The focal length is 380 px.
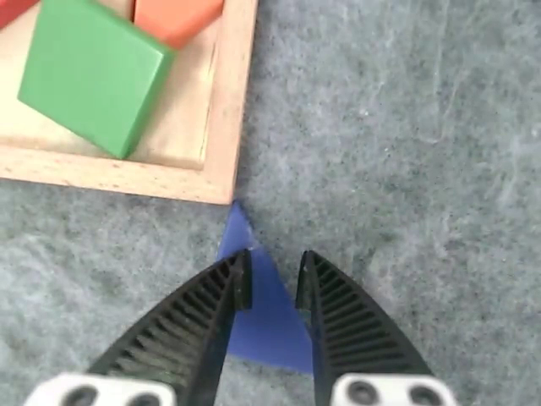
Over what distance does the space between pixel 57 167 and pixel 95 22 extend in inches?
1.78

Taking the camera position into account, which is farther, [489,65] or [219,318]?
[489,65]

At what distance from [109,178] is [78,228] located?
0.024 metres

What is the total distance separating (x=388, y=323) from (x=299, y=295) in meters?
0.035

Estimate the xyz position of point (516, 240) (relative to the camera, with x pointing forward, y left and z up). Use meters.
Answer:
(0.141, -0.092, -0.015)

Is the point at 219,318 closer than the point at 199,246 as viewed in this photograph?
Yes

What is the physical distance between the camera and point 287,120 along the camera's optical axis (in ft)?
0.443

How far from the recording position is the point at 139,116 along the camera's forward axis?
4.70 inches

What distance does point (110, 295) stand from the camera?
0.133m

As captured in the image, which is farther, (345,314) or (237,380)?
(237,380)

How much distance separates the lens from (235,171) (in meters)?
0.126

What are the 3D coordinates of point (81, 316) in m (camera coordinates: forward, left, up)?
(0.132, 0.063, -0.040)

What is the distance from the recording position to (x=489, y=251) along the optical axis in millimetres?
141

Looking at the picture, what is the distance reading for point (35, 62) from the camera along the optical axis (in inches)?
4.59

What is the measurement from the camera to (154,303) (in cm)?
13.4

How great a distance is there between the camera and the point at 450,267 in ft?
0.460

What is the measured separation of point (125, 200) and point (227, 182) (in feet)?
0.124

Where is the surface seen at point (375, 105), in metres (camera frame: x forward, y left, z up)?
(0.136, -0.039, 0.033)

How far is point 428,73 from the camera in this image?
5.37 inches

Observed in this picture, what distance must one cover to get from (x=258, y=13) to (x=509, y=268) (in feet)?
0.422
